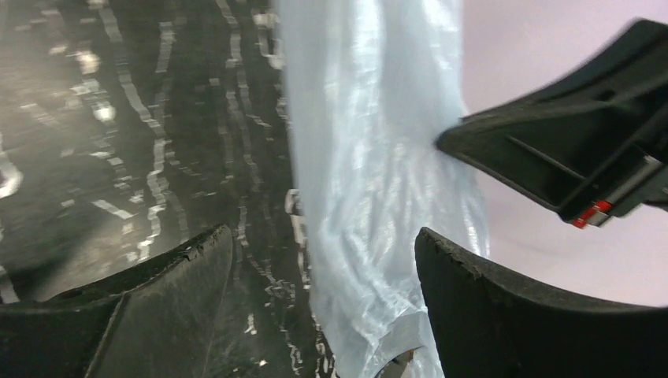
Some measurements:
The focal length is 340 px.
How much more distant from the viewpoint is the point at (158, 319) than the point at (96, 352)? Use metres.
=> Around 0.022 metres deeper.
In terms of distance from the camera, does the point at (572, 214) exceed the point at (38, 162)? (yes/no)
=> yes
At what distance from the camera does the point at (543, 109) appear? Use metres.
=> Depth: 0.175 metres.
